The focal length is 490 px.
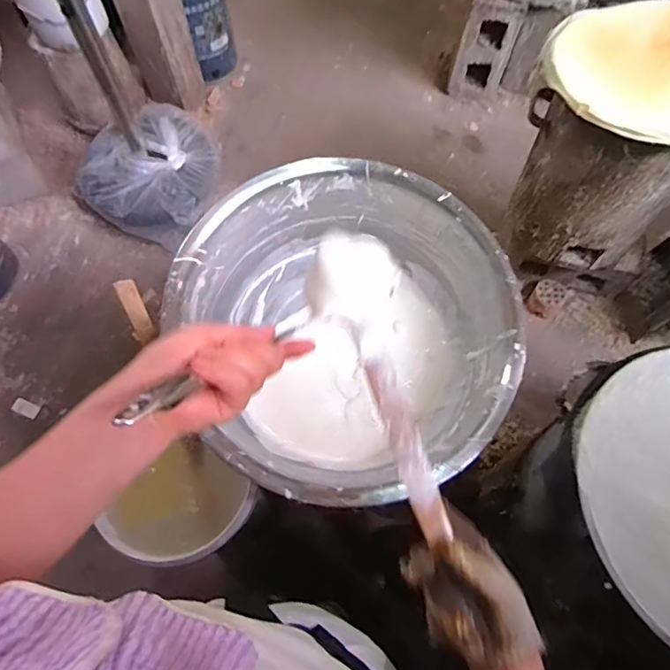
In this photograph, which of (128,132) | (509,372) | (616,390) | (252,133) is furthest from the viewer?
(252,133)

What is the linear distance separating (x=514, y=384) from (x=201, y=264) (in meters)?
0.53

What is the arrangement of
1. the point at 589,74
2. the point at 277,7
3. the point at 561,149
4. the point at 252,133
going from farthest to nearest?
1. the point at 277,7
2. the point at 252,133
3. the point at 561,149
4. the point at 589,74

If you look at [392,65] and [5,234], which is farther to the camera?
[392,65]

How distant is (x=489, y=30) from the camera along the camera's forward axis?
1.76 meters

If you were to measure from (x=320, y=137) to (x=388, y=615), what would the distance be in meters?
1.63

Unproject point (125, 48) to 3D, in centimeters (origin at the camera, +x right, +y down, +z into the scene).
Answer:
(-84.2, -115.2, 196.8)

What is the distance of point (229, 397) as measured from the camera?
1.147 ft

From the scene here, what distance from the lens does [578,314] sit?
5.387 ft

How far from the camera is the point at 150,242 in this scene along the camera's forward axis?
67.33 inches

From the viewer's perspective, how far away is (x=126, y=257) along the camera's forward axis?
5.578 ft

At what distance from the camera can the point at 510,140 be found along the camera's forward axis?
1.95 m

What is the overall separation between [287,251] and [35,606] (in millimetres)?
782

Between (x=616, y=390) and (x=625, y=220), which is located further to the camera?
(x=625, y=220)

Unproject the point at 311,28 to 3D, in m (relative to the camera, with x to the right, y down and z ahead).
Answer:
(-0.106, -1.361, 2.174)

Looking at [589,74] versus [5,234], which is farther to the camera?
[5,234]

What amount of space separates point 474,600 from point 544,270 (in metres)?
1.35

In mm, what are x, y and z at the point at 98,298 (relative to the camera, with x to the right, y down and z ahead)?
(-773, -119, 1613)

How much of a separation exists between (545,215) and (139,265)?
1.30 meters

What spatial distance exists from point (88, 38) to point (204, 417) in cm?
138.2

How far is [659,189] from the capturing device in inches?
44.05

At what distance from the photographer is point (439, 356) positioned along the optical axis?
36.84 inches

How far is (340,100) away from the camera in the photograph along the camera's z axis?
199.6cm
